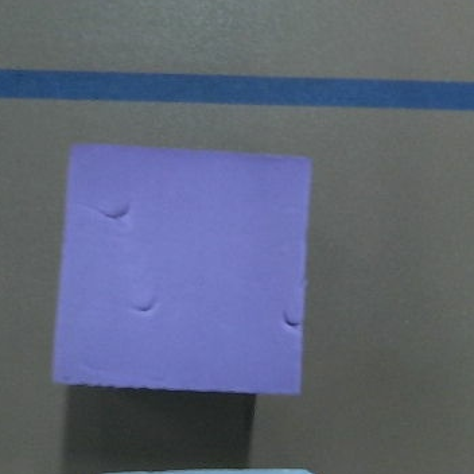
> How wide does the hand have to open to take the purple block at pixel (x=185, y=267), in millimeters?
60 mm
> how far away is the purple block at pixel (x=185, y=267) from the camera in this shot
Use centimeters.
15.2 cm
